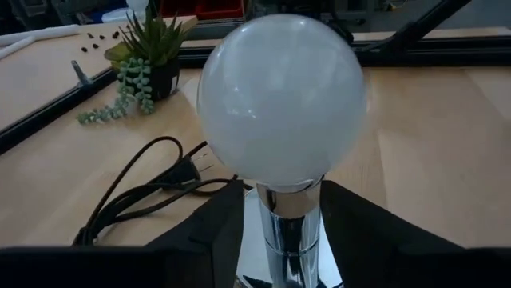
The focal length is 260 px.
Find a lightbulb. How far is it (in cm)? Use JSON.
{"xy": [281, 99], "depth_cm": 7.2}
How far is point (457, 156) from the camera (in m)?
0.248
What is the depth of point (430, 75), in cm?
38.1
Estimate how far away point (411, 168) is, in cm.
24.3
